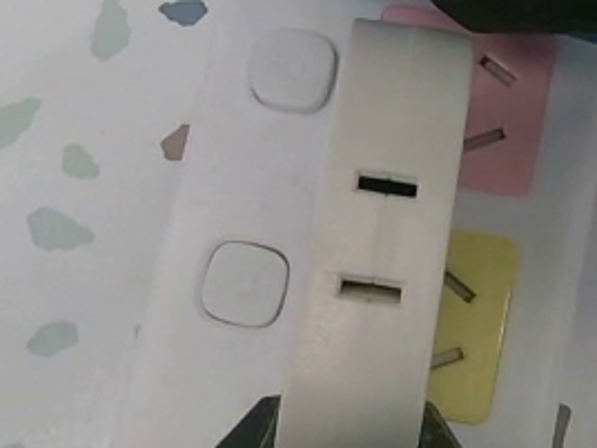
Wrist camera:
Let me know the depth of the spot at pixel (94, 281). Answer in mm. 198 millimetres
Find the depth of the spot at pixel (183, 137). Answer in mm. 202 millimetres
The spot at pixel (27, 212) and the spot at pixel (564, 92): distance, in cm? 12 centimetres
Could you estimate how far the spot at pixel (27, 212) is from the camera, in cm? 20 centimetres
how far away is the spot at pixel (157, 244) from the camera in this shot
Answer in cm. 20 centimetres
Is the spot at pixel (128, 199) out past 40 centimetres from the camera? nope
